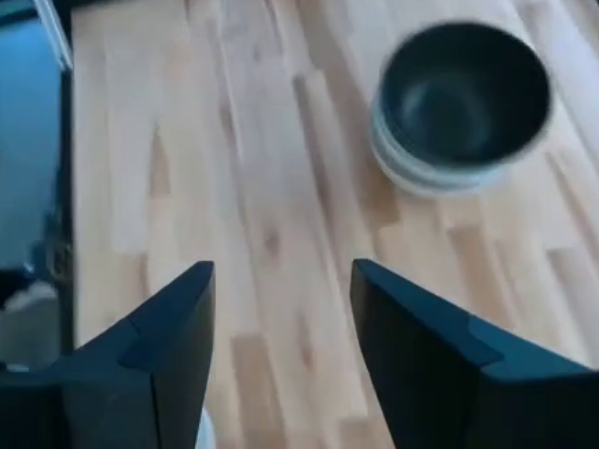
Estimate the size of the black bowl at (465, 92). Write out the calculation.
Actual size ≈ 14.2 cm
Edges: (465, 22), (465, 166)
Apparent size = 166 − 22 = 144 px
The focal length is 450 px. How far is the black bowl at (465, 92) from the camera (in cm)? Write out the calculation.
Distance = focal length × actual size / apparent size = 450 × 14.2 / 144 = 44.4 cm
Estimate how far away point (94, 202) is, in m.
0.607
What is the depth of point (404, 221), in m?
0.532
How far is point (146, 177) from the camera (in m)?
0.608
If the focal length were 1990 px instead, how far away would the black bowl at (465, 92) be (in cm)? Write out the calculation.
Distance = focal length × actual size / apparent size = 1990 × 14.2 / 144 = 196.2 cm
